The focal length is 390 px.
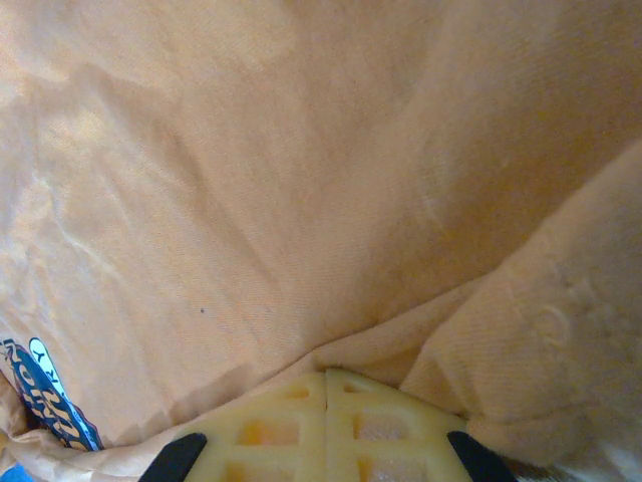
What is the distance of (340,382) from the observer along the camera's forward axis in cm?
8.4

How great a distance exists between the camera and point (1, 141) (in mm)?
159

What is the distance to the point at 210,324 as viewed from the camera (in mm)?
118

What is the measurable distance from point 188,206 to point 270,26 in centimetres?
5.1

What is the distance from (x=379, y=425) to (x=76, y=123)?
0.123m

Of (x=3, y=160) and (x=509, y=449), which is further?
(x=3, y=160)

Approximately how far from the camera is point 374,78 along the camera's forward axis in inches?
2.49

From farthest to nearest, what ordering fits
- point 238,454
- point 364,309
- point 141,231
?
point 141,231 > point 364,309 > point 238,454

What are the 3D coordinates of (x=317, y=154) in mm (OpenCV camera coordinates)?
(-1, -17, 75)

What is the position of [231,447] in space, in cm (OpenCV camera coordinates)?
(-1.5, 3.3, 6.3)

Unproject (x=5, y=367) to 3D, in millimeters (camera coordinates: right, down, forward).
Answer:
(-248, 98, 304)

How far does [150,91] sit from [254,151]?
0.035 m

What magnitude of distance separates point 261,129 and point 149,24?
38mm

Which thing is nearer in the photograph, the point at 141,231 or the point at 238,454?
the point at 238,454

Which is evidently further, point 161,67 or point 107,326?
point 107,326

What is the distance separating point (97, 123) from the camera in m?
0.115

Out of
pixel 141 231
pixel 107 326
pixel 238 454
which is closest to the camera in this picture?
pixel 238 454

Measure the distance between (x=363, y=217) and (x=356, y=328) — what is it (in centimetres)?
2.6

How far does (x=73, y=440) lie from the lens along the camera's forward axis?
0.881 feet

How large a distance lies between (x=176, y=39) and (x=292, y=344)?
7.6cm

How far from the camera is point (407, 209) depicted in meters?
0.068

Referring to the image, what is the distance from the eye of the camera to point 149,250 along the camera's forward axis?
123 millimetres

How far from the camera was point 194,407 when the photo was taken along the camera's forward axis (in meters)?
0.146
